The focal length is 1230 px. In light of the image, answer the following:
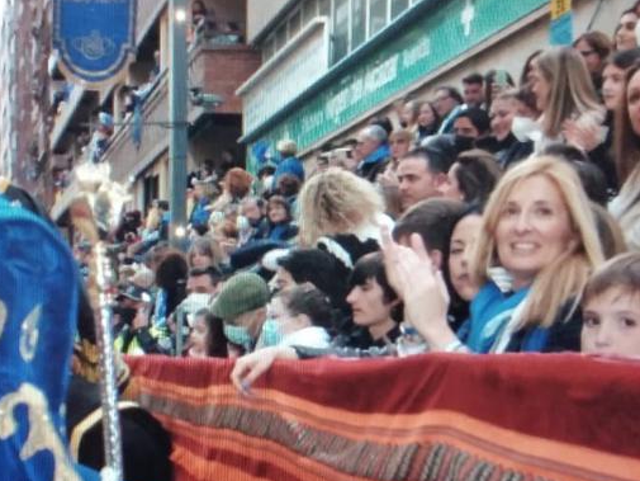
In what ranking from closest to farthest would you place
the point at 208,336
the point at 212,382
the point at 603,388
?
the point at 603,388 → the point at 212,382 → the point at 208,336

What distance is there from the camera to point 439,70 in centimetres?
1355

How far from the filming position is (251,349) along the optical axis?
677cm

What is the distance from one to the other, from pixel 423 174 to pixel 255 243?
2.82 meters

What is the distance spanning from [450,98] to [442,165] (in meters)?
2.70

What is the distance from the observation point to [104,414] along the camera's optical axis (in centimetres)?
212

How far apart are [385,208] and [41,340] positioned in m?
5.83

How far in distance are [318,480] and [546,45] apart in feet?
26.2

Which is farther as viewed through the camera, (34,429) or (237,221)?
(237,221)

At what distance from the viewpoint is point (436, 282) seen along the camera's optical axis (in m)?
3.80

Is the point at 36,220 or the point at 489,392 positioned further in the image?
the point at 489,392

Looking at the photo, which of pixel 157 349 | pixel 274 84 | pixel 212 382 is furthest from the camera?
pixel 274 84

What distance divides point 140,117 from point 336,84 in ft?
42.5

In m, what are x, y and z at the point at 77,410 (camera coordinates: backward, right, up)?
(-3.50, -0.69, -0.49)

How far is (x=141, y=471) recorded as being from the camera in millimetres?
3727

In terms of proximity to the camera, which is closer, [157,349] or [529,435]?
[529,435]

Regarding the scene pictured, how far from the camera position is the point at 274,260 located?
22.4 ft

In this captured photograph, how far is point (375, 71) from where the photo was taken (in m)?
15.7

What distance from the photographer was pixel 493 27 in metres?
12.1

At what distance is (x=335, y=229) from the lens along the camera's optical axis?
22.2 ft

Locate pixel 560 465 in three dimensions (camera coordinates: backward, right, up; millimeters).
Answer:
(-2197, 416, -390)

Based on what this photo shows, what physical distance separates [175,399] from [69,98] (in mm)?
48224

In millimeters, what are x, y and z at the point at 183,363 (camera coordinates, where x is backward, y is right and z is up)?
(-5454, -608, -546)
